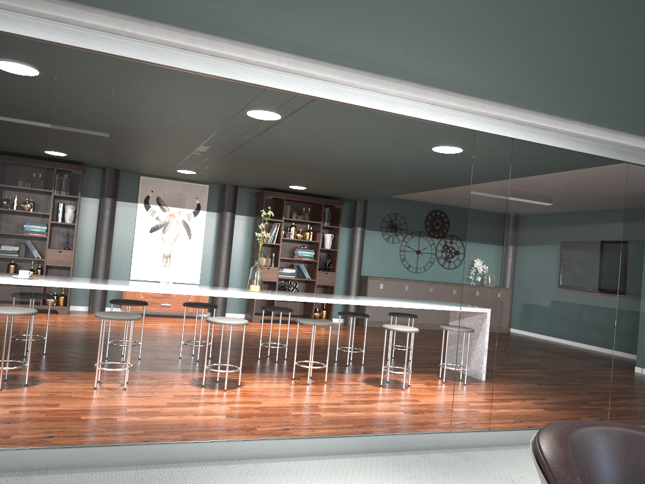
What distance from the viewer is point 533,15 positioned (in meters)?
2.13

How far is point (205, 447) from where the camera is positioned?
272cm

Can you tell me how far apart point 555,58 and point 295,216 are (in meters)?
6.36

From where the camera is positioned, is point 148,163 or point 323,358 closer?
point 323,358

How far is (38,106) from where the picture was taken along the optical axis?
2.45 meters

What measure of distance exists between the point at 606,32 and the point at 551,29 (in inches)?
8.4

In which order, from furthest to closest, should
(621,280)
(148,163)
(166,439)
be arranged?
(148,163) → (621,280) → (166,439)

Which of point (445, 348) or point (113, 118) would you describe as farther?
point (445, 348)

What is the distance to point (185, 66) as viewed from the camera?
2671mm

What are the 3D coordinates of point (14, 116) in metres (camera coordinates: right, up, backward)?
(-1.33, 0.54, -2.42)

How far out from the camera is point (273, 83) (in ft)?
9.31

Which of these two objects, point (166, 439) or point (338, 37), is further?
point (166, 439)

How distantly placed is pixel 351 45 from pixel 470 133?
1715 millimetres

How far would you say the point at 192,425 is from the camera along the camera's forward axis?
3.25 meters

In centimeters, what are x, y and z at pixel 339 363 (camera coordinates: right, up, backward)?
(18, -123, -566)

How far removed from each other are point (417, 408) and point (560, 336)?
117 cm

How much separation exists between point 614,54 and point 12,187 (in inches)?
105

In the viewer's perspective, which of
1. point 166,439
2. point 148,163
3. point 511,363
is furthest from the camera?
point 148,163

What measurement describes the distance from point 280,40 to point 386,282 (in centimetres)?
697

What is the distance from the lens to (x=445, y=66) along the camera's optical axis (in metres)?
2.75

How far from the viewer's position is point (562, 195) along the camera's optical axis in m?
3.59

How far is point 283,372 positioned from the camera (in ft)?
16.3

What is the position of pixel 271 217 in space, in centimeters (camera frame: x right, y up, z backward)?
(-81, 39, -887)
